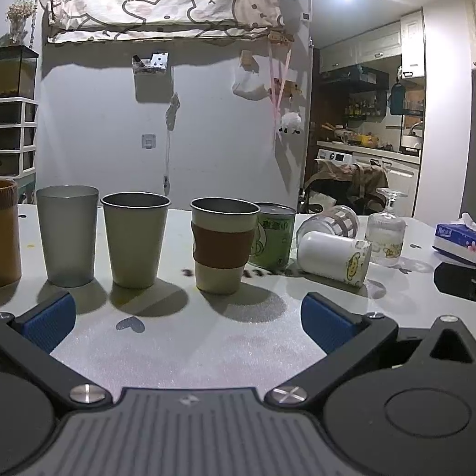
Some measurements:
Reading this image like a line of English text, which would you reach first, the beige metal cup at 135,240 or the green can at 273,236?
The beige metal cup.
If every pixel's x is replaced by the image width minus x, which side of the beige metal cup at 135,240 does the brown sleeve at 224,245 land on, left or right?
Left.
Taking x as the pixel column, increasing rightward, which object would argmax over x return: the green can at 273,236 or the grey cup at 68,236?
The green can.
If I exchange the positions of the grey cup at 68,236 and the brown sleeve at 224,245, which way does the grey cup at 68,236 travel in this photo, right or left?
Right.
